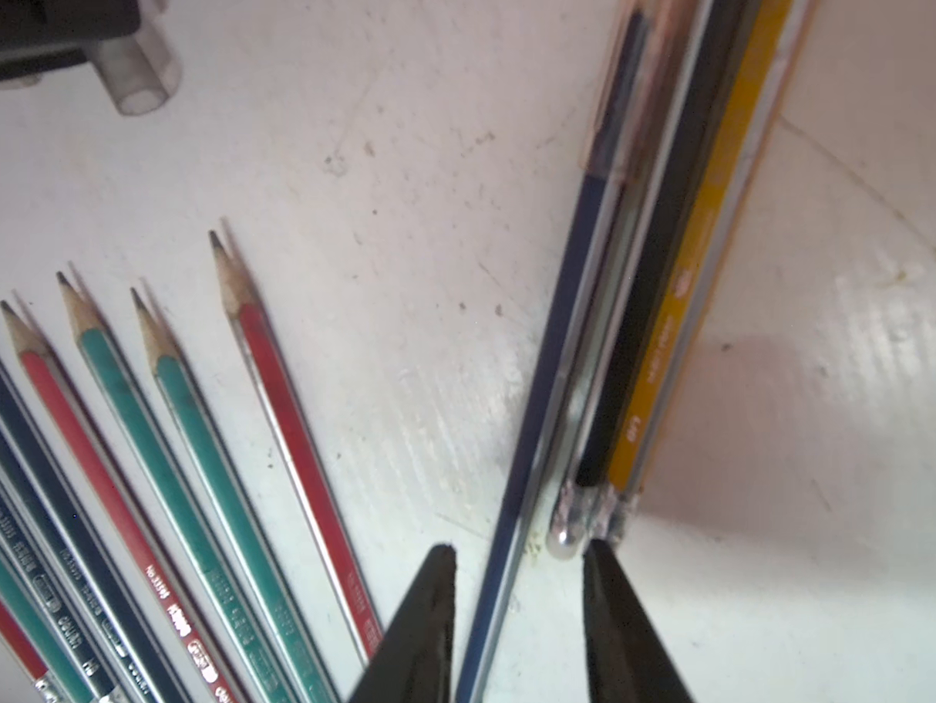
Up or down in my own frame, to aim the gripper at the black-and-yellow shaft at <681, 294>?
Shift up.

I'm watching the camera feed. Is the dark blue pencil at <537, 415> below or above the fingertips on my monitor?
In the picture, the dark blue pencil at <537, 415> is above the fingertips.

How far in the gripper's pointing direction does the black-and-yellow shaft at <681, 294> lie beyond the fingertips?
Roughly 1.5 cm.

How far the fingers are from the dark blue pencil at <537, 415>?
My estimate: 2.6 cm.

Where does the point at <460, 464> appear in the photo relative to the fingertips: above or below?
The point at <460, 464> appears above the fingertips in the photo.

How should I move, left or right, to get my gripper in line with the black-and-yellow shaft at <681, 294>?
Should be right.

